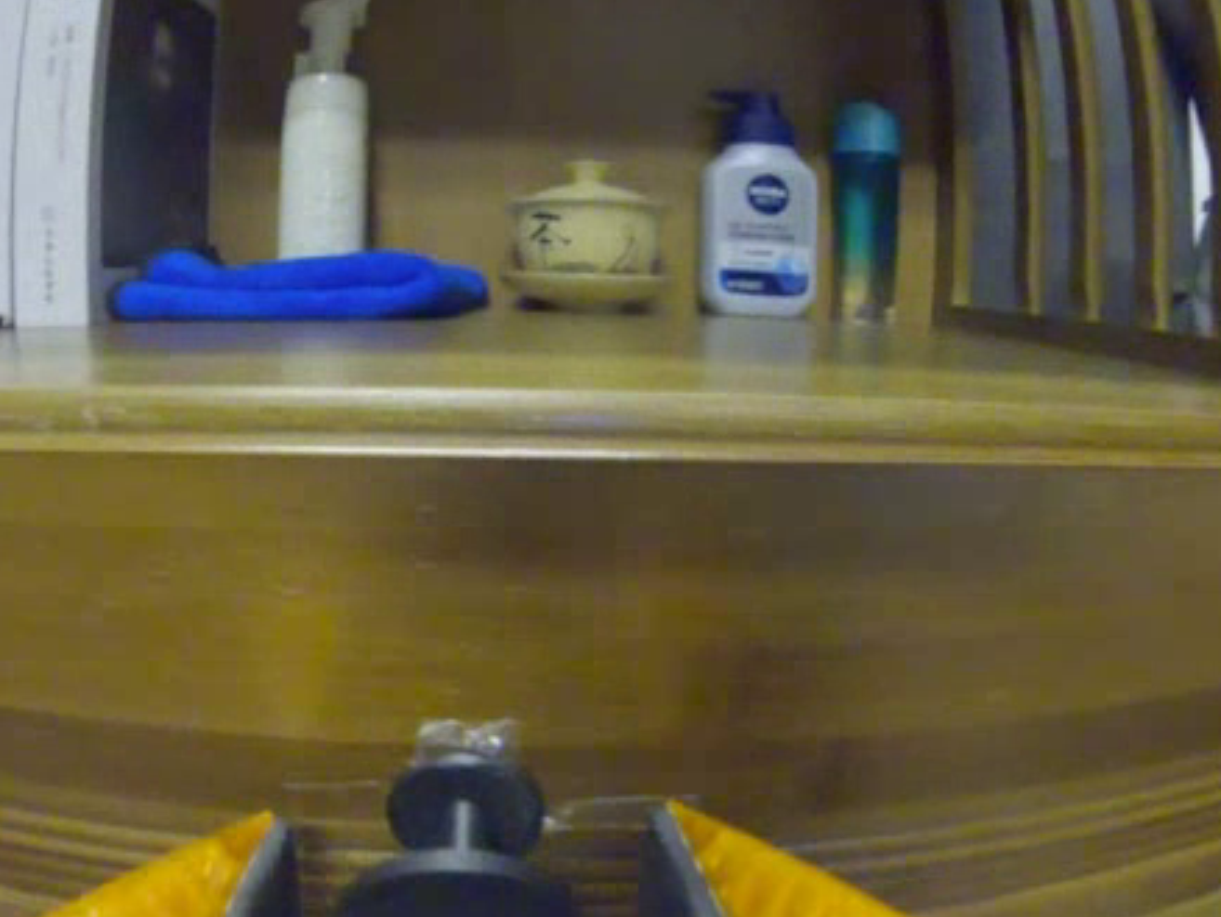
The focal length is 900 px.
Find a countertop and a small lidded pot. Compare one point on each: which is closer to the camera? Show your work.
Countertop: at (489, 391), depth ≈ 14.4 cm
Small lidded pot: at (586, 229), depth ≈ 40.0 cm
Depths: 14.4 < 40.0
Answer: countertop
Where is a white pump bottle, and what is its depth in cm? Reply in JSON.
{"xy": [324, 140], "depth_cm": 41.1}
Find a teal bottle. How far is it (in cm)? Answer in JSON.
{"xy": [865, 204], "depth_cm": 44.4}
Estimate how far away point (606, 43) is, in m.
0.45
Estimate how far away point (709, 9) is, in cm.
44.0
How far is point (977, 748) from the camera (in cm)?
14.4
